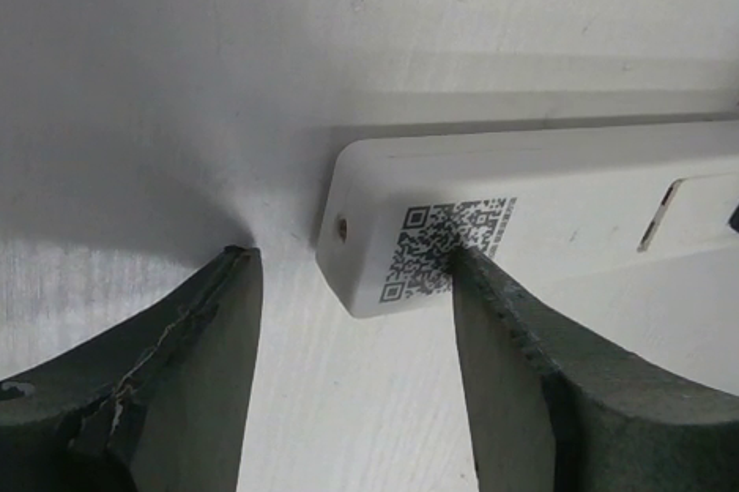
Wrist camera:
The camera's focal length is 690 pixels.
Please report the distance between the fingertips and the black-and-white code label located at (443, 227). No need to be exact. Around 2 cm to the black-and-white code label located at (443, 227).
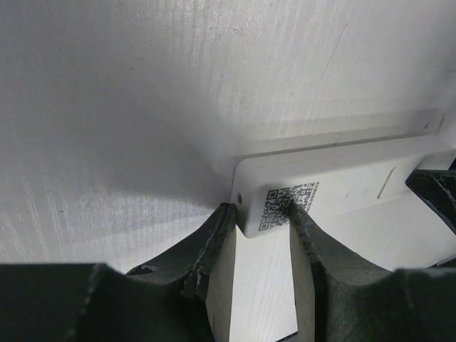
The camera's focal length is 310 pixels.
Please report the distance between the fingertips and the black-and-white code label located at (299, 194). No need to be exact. Around 2 cm to the black-and-white code label located at (299, 194).
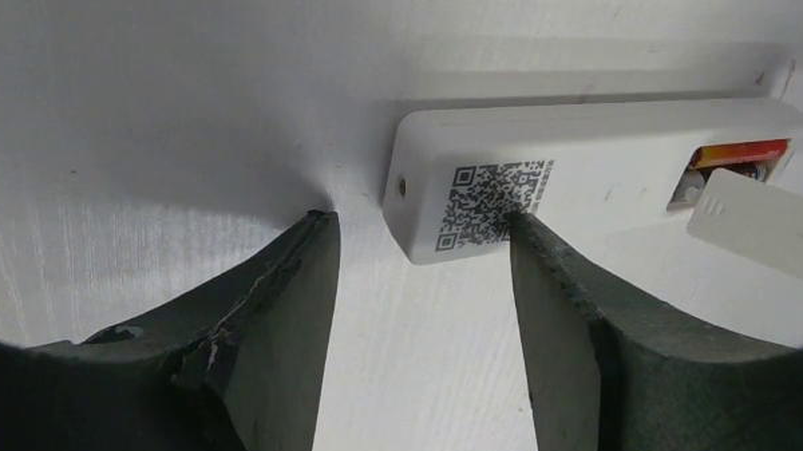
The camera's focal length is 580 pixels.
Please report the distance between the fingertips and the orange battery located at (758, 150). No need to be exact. Around 11 cm to the orange battery located at (758, 150).
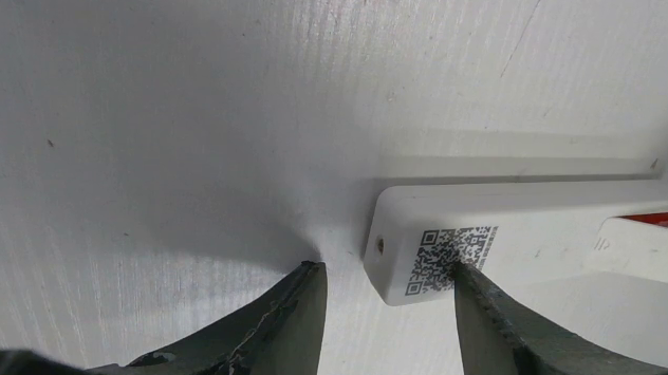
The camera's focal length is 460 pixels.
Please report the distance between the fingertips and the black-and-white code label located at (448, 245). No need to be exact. Around 2 cm to the black-and-white code label located at (448, 245).
